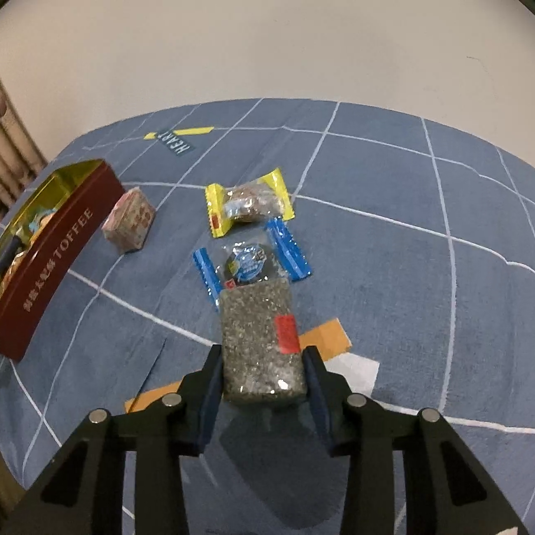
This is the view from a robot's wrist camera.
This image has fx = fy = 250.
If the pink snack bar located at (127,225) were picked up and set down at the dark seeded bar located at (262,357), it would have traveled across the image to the right.
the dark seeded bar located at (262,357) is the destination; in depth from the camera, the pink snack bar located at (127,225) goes closer
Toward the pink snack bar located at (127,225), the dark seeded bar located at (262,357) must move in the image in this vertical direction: up.
